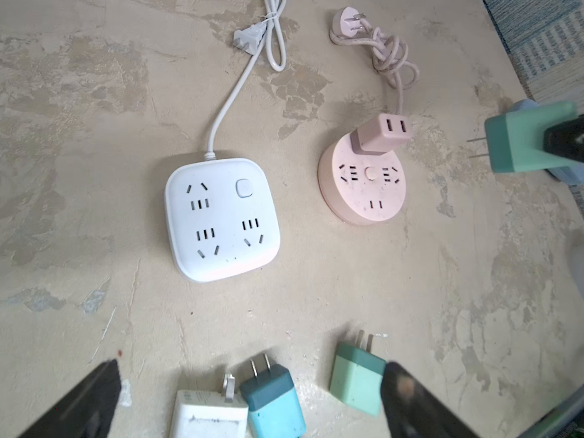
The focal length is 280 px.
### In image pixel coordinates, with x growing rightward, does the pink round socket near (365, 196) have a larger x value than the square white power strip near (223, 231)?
yes

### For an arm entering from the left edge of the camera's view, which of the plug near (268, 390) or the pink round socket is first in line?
the plug

